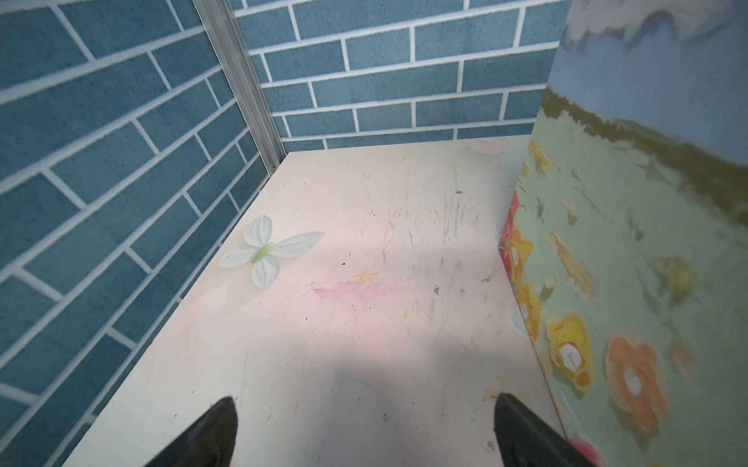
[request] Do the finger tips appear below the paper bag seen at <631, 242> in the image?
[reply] yes
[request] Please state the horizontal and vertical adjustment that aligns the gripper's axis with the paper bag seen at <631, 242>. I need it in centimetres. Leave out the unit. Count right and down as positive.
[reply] 10.4, -4.7
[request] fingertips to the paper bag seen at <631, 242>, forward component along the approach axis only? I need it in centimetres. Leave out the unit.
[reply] 3.0
